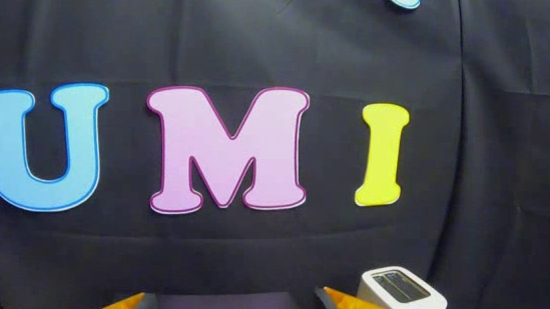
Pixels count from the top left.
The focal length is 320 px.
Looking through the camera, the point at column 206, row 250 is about 746 mm away.
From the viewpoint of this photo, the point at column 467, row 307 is 888 mm away.
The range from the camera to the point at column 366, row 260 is 890 mm.
